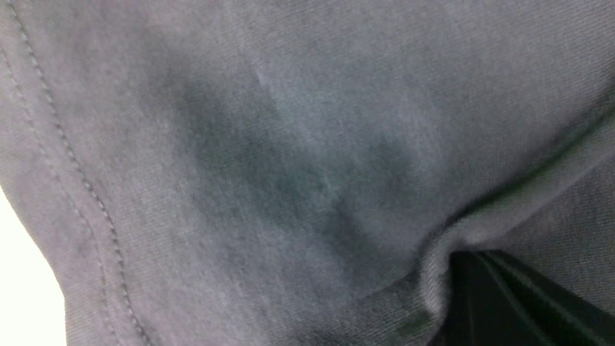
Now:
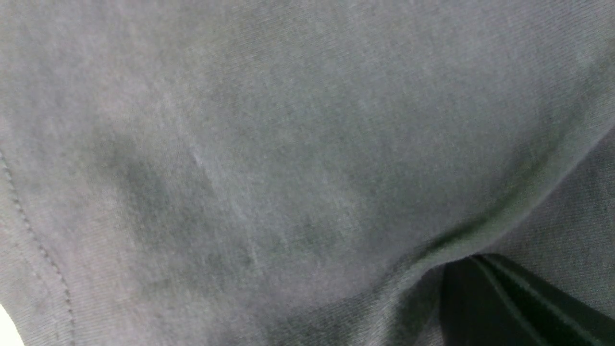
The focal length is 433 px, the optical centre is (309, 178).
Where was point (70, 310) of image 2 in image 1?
[118, 251]
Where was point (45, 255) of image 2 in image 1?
[89, 189]
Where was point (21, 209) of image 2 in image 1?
[64, 136]
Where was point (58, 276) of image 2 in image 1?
[103, 213]
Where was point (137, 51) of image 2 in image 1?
out of view
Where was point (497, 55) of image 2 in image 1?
out of view
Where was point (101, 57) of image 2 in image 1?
out of view
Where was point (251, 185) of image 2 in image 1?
[320, 107]
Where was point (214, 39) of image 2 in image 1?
out of view
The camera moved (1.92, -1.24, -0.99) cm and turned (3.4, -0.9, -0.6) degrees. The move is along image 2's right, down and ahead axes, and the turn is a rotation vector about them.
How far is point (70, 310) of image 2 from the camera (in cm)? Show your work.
Match in image 1: (118, 251)
Lens distortion: small
Without the rotation = (118, 251) rotated by (-3.4, 0.9, 0.6) degrees = (123, 275)
Disparity in x = 123 - 70 = 53 px
Pixels from centre = 123 - 309 = -186 px
Depth = (focal length × move right - pixels from centre × move ahead) / disparity = (433 × 1.92 - (-186) × (-0.99)) / 53 = (831.36 - 184.14) / 53 = 647.22 / 53 = 12.2 cm
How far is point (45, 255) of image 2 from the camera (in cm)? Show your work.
Match in image 1: (89, 189)
Lens distortion: small
Without the rotation = (89, 189) rotated by (-3.4, 0.9, 0.6) degrees = (97, 212)
Disparity in x = 97 - 45 = 52 px
Pixels from centre = 97 - 309 = -212 px
Depth = (focal length × move right - pixels from centre × move ahead) / disparity = (433 × 1.92 - (-212) × (-0.99)) / 52 = (831.36 - 209.88) / 52 = 621.48 / 52 = 12.0 cm
